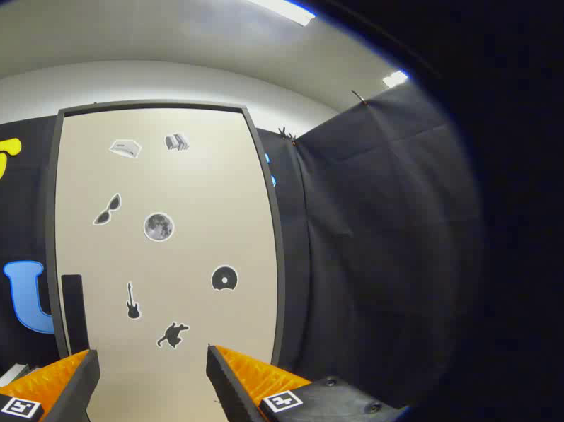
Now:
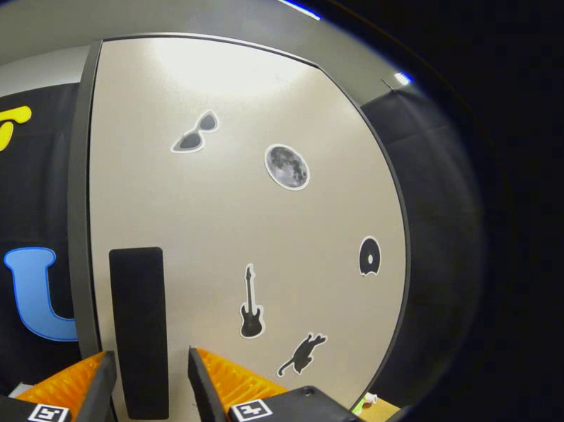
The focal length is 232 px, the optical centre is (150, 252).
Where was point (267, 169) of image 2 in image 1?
[149, 230]
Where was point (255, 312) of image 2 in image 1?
[134, 305]
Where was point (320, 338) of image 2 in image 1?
[183, 326]
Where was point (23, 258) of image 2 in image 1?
[18, 269]
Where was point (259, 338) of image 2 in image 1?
[142, 321]
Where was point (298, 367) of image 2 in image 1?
[172, 343]
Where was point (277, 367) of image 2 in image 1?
[154, 341]
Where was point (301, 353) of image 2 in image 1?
[170, 333]
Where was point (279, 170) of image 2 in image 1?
[156, 230]
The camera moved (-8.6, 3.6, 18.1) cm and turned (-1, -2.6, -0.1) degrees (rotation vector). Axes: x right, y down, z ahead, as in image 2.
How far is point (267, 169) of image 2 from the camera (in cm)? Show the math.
Match in image 1: (149, 230)
Lens distortion: too large to triangulate
Estimated depth ≈ 16.7 cm
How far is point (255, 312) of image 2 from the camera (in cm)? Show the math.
Match in image 1: (134, 305)
Lens distortion: too large to triangulate
Estimated depth ≈ 16.4 cm
